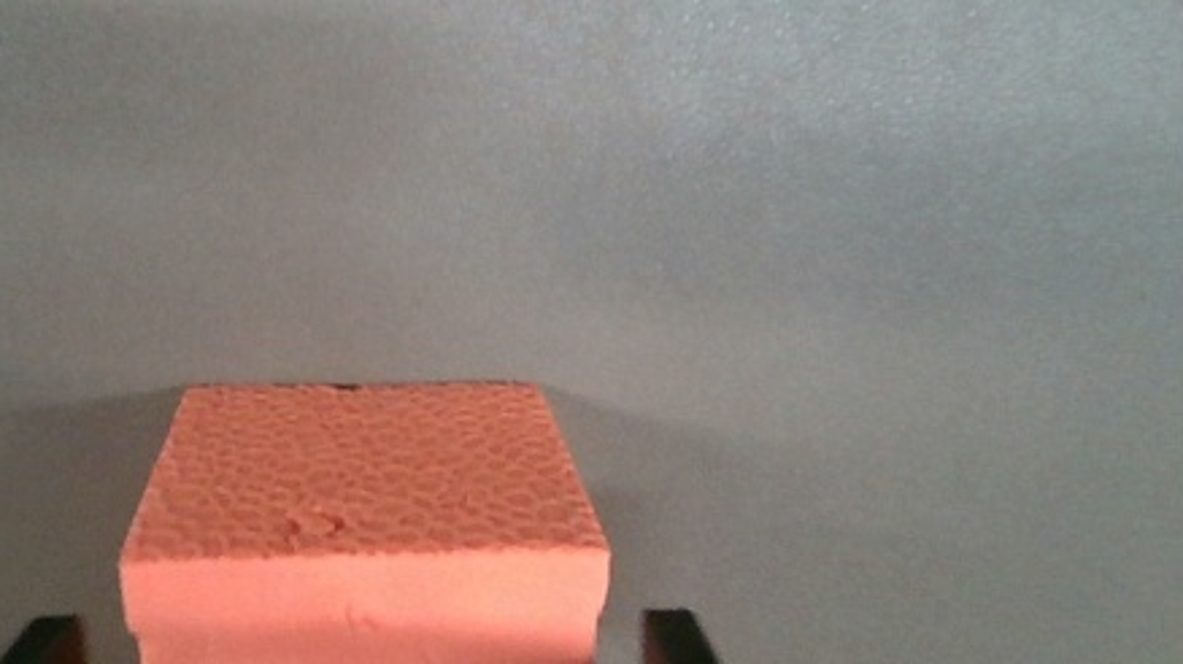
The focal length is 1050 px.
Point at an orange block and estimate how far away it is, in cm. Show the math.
Location: (365, 570)
Opposite edges: (141, 642), (592, 642)
Size in pixels = 592 − 141 = 451 px
Real size ≈ 5.3 cm
Distance = focal length × real size ÷ size in pixels = 1050 × 5.3 ÷ 451 = 12.3 cm
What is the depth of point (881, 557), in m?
0.192
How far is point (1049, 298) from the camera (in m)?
0.184
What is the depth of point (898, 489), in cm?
19.0
